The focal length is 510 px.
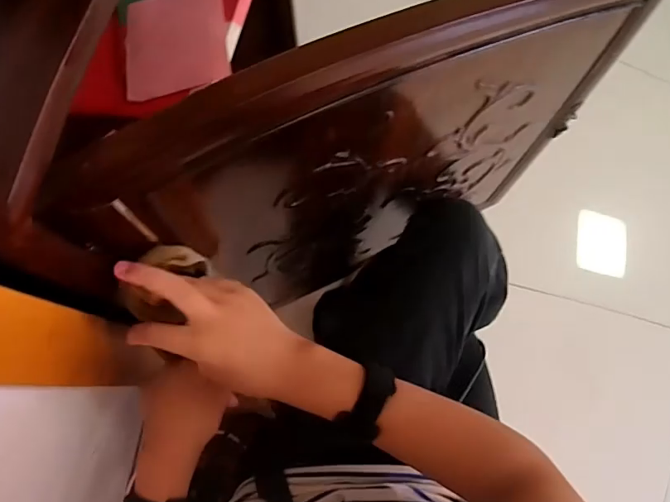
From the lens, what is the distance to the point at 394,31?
13.09 inches

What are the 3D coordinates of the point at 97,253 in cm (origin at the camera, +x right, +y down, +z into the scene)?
(-18.7, -0.1, 37.3)

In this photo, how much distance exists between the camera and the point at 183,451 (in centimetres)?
39.1

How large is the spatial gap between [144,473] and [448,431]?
0.844 feet

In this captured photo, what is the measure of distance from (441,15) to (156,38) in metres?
0.520

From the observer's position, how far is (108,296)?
40.2 centimetres

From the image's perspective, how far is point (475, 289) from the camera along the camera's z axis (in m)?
0.542

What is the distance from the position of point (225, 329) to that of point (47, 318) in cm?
13.2

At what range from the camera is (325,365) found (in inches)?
15.00

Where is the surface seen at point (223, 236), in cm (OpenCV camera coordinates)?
(-12.8, -1.7, 58.0)

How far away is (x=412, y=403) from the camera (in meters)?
0.364

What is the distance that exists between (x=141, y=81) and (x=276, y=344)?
1.647 ft

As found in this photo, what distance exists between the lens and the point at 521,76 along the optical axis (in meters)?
0.483

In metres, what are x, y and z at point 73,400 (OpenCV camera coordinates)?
(-0.222, 0.127, 0.382)

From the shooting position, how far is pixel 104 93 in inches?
28.42

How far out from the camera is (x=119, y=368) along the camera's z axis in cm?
45.1
